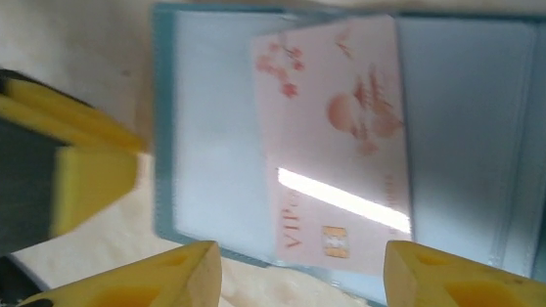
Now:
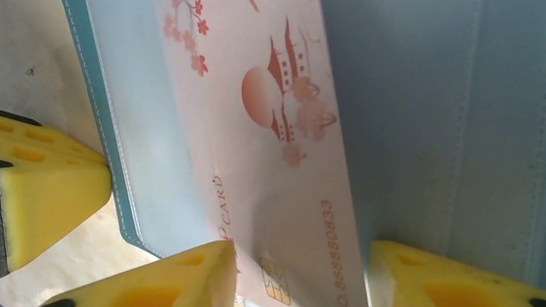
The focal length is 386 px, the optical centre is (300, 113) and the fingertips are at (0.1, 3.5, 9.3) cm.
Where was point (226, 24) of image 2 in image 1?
[320, 65]
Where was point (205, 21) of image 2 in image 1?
[301, 62]
